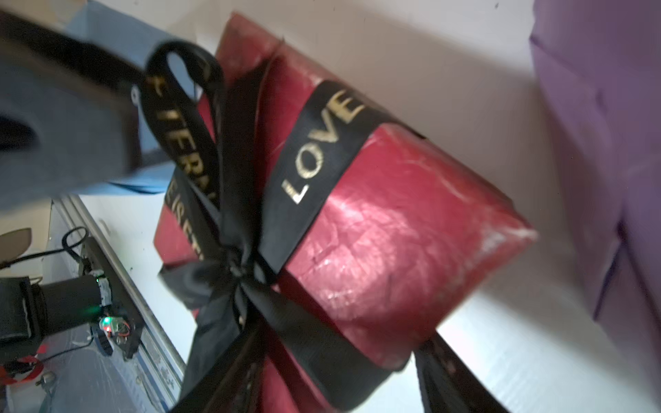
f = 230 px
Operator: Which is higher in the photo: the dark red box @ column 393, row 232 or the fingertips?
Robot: The dark red box @ column 393, row 232
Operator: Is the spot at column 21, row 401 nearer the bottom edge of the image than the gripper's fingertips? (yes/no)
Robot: Yes
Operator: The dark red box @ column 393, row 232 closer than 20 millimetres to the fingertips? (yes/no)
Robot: No
